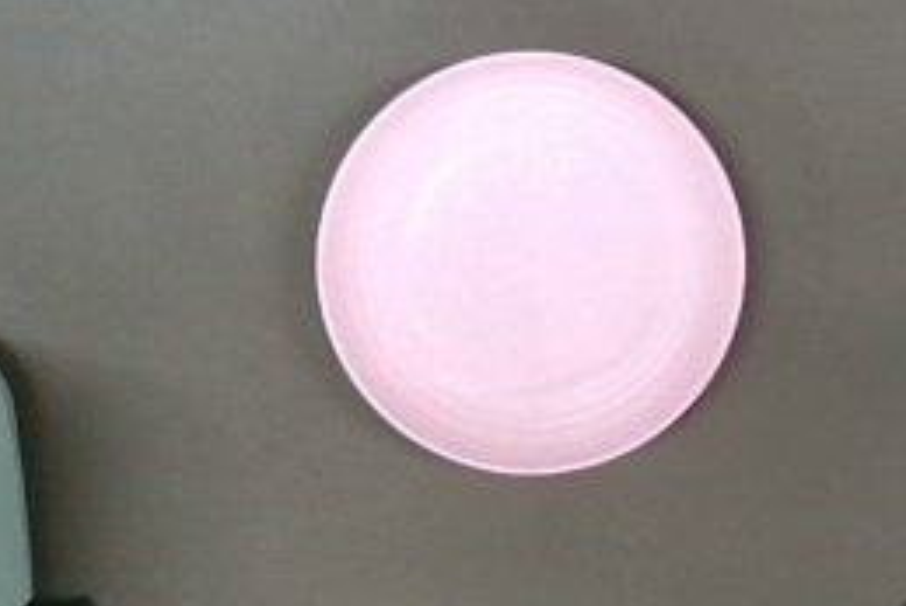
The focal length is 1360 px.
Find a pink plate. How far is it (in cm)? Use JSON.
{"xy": [529, 236], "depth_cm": 64.9}
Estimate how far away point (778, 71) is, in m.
0.642
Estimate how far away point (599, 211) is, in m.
0.647
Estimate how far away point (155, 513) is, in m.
0.665
